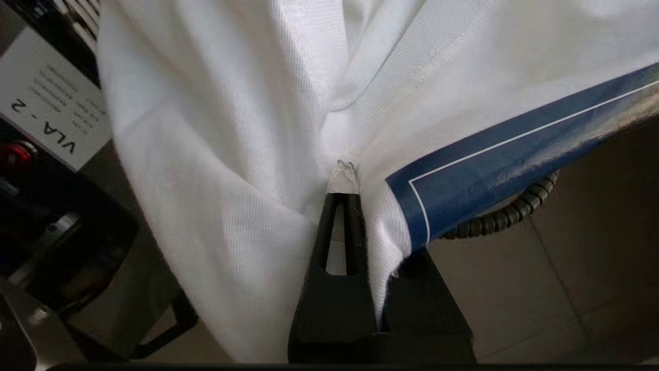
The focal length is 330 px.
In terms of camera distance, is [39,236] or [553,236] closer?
[39,236]

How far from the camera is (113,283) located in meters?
0.368

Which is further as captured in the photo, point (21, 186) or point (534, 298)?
point (534, 298)

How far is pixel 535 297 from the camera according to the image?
78.0 centimetres

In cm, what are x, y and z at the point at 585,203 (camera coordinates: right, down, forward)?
(49.3, 2.8, 63.7)

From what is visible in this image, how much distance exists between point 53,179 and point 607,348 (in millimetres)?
1184

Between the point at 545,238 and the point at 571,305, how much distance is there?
0.272 metres

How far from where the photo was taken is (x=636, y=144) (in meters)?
0.568

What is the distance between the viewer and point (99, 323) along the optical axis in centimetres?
37.9

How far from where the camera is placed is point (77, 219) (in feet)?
1.069

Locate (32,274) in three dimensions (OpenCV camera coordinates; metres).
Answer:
(-0.298, 0.086, 0.328)

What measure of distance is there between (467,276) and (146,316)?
0.616 metres

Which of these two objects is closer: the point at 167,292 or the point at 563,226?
the point at 167,292

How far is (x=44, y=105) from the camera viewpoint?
0.268m

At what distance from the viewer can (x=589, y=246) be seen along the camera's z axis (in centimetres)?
69.6

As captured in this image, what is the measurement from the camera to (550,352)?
91.4cm

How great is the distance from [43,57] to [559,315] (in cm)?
107.6

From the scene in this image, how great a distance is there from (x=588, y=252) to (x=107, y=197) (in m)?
0.870

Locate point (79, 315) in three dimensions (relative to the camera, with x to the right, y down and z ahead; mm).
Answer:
(-272, 137, 355)

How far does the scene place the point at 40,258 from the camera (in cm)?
34.0

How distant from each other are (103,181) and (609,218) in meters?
0.845
